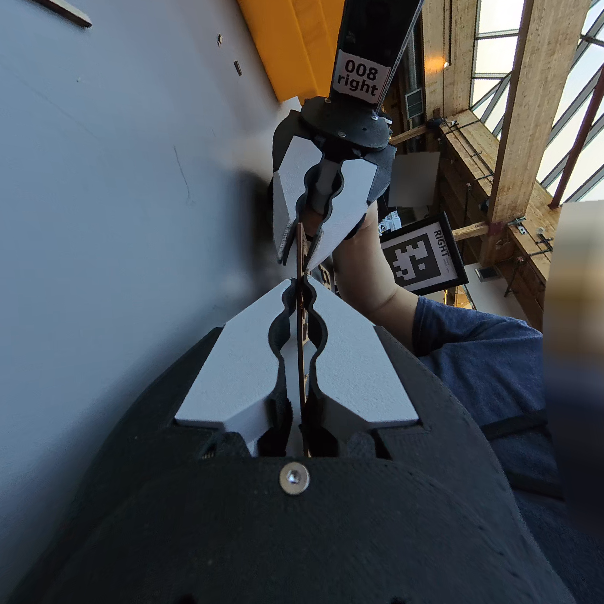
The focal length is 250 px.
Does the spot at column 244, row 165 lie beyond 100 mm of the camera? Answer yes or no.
Yes
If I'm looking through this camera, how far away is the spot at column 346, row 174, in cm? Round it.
~18 cm
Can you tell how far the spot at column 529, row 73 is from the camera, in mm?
~3049 mm
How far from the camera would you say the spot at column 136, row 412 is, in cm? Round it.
~7 cm
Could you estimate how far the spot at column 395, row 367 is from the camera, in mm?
~79 mm
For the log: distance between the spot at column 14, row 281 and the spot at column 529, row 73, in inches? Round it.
~194 in
